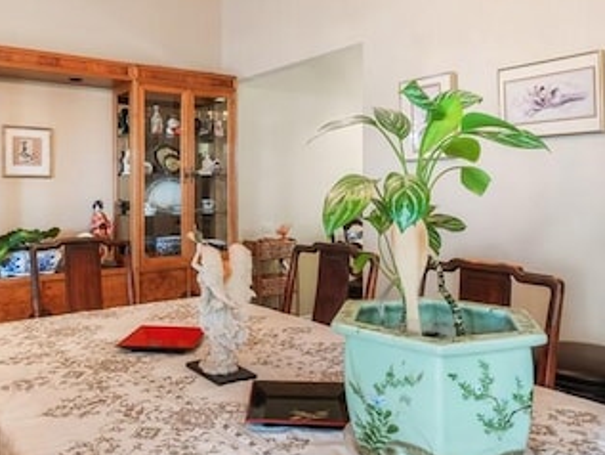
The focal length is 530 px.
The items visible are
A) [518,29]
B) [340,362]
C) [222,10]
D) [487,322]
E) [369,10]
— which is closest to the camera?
[487,322]

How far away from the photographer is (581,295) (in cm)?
252

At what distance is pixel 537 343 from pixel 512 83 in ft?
6.93

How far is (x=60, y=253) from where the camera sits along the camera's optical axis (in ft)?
10.3

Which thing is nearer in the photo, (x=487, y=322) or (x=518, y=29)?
(x=487, y=322)

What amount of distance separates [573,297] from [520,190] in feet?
1.73

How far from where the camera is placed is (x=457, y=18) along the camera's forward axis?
9.19 feet

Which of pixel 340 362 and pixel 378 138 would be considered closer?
pixel 340 362

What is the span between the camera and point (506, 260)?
2742mm

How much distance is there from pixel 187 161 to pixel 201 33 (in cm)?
112

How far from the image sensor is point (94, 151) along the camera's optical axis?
359 cm

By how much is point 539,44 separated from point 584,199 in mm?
733

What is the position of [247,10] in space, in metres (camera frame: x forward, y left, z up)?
(3.92, 0.43, 1.65)

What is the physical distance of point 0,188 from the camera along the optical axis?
319cm

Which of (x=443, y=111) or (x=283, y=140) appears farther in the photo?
(x=283, y=140)

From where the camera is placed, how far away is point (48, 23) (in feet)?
10.7

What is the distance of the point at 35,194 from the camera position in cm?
334

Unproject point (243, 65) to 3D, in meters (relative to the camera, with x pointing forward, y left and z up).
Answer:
(3.97, 0.47, 1.24)

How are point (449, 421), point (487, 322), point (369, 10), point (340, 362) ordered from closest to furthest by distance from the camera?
point (449, 421), point (487, 322), point (340, 362), point (369, 10)

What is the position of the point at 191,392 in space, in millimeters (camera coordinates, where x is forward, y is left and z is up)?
(1290, 275, -395)

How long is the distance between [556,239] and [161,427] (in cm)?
208

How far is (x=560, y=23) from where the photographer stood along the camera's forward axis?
2.49 m

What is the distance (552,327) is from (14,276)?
8.92 feet
